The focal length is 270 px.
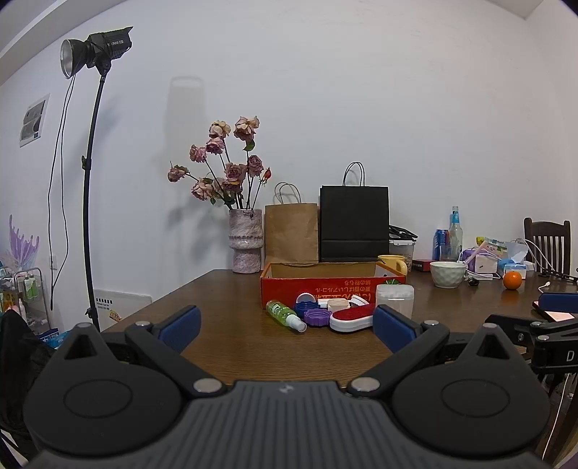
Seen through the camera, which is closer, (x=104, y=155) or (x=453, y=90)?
(x=453, y=90)

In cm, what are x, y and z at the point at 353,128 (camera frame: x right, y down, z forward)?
(27.1, -47.0, 103.2)

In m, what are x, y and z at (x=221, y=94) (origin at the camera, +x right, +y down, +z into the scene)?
(-0.300, -0.664, 1.064)

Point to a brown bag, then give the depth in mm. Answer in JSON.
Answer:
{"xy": [291, 233], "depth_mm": 1019}

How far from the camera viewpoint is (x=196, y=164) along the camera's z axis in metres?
1.09

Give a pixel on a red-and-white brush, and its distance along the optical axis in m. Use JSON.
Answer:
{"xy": [352, 318], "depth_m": 0.443}

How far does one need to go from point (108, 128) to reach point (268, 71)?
35.16 inches

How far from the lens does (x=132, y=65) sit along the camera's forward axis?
108.2 centimetres

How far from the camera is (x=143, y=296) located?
114.9cm

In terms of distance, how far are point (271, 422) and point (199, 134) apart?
1221mm

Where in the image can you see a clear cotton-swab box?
(395, 298)

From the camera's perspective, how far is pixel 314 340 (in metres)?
0.42

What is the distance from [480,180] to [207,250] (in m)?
1.28

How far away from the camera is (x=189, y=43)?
1.05 metres

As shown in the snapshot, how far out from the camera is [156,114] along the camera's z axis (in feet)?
3.59

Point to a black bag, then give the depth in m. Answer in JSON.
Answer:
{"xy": [354, 224], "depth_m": 0.953}

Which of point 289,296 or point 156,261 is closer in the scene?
point 289,296

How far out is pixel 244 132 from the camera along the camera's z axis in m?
0.76

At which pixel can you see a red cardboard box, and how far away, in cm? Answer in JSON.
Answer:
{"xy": [332, 287], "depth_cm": 56.8}

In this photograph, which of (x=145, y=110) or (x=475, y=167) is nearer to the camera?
(x=475, y=167)

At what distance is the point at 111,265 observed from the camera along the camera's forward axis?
45.75 inches

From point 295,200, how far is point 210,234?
1.271 ft

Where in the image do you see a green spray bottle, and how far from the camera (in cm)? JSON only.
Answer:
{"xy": [285, 315], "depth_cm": 47.3}
